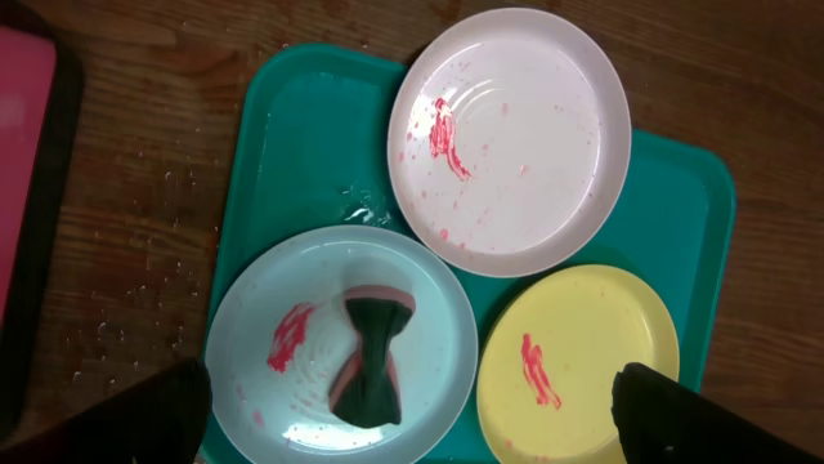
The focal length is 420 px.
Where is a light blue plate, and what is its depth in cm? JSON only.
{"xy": [278, 423], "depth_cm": 29.8}
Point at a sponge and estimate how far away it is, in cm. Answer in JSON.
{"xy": [365, 404], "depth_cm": 28.1}
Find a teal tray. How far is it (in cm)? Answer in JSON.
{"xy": [310, 175], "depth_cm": 29.2}
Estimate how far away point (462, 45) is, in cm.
27.8
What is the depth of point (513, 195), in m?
0.32
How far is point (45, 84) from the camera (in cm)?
24.1
